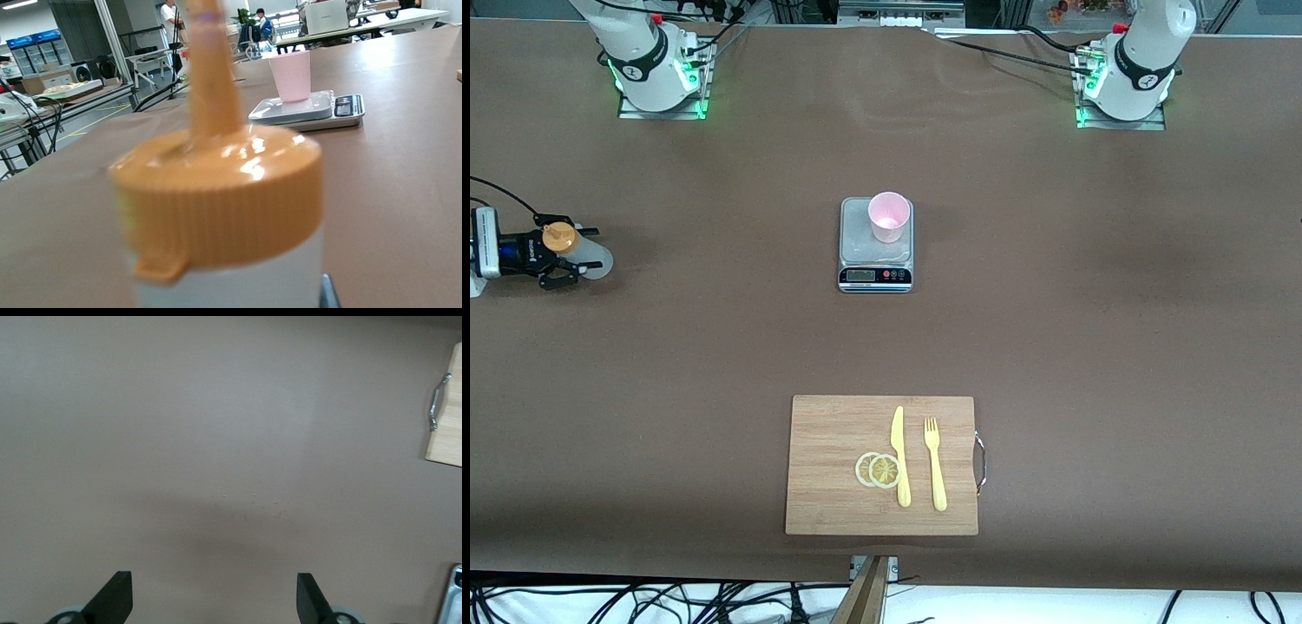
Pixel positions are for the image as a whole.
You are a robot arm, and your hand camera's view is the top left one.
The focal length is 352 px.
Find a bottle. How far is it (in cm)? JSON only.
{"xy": [227, 244], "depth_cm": 7.9}
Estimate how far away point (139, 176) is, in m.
0.08
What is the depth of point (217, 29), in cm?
8.3
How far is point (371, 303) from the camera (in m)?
0.23
